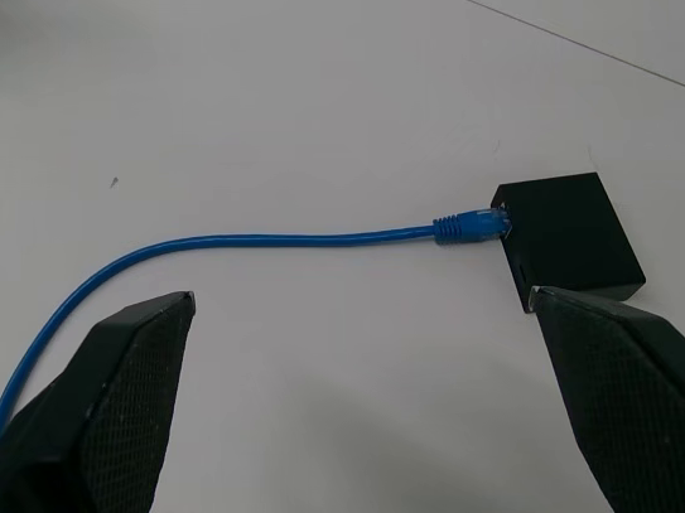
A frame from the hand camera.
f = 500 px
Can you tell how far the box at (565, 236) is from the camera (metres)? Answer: It's about 0.185 metres away.
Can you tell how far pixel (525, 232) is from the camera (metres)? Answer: It's about 0.187 metres away.
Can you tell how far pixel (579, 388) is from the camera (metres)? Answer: It's about 0.087 metres away.
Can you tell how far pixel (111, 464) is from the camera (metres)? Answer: It's about 0.062 metres away.
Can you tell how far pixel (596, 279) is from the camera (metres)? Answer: It's about 0.175 metres away.
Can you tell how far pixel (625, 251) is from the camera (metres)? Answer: It's about 0.180 metres away.
